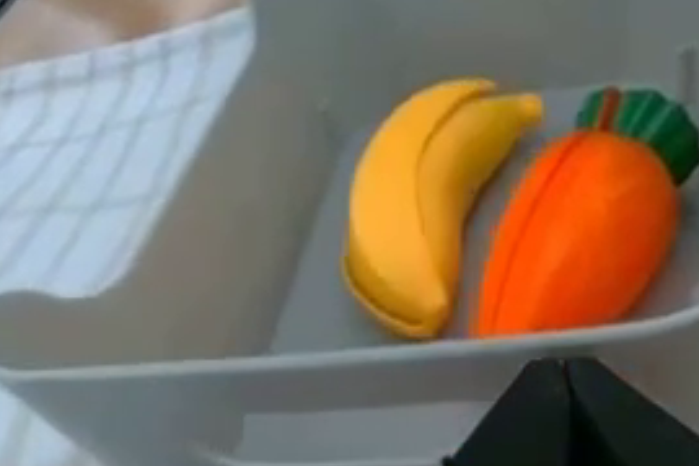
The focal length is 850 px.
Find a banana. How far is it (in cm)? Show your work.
Location: (441, 143)
Opposite edges: (358, 164), (466, 214)
Apparent span = sqrt((466 - 358)^2 + (214 - 164)^2) = 119 px
Actual span: about 3.4 cm
Depth = focal length * actual span / apparent span = 850 * 3.4 / 119 = 24.3 cm
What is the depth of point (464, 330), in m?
0.214
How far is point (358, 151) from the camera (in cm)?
28.8
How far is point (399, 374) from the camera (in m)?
0.119
